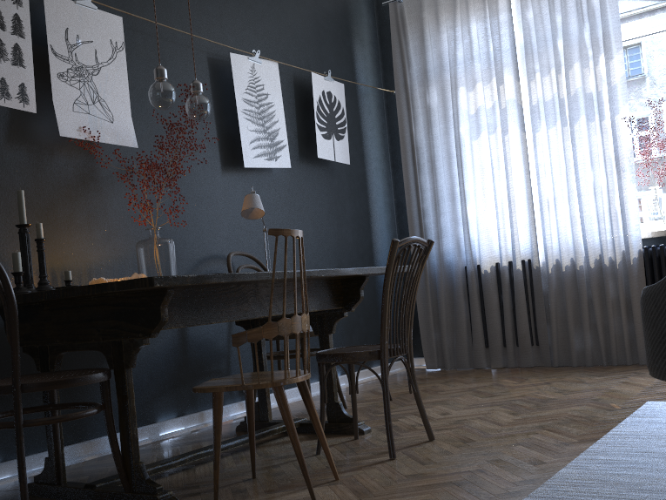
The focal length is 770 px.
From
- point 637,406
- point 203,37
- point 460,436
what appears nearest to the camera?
point 460,436

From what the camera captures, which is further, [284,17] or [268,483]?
[284,17]

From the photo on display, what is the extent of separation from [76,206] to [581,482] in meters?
2.42

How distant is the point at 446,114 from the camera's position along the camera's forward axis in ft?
18.7

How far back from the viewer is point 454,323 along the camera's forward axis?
18.7 feet

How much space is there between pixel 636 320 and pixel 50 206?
359cm

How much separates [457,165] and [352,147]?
77cm

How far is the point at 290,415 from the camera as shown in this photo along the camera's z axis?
2.39m

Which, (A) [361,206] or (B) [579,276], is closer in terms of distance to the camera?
(B) [579,276]

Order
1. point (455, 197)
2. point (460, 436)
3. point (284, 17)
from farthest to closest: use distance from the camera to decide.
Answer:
point (455, 197)
point (284, 17)
point (460, 436)

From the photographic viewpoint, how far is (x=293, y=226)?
16.2 feet

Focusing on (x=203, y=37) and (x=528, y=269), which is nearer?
(x=203, y=37)

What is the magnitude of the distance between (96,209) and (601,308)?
3270 millimetres

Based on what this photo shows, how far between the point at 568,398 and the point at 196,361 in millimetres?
1909

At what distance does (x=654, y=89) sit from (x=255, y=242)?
2.88m

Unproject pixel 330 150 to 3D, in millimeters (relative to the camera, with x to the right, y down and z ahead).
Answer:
(-20, -664, 5200)

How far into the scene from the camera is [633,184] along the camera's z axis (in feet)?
16.5

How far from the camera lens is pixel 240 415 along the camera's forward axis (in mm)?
4224

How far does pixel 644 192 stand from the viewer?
5.34 meters

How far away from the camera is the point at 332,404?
348cm

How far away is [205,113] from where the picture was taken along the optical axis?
10.8 feet

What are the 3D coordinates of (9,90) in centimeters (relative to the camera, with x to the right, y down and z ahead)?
(-134, -66, 316)

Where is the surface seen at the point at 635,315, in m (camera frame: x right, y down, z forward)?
(1.90, 0.42, 4.96)
